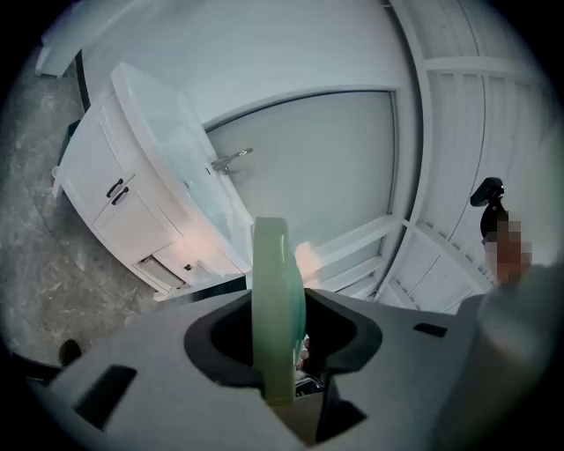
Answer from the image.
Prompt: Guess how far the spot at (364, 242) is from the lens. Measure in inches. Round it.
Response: 64

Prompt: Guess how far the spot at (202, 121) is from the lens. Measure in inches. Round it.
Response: 23

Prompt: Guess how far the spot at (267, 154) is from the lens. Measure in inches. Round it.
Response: 36

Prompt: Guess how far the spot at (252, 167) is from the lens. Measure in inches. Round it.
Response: 37

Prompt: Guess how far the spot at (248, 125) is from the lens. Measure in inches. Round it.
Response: 31

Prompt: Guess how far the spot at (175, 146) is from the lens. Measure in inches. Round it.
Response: 20

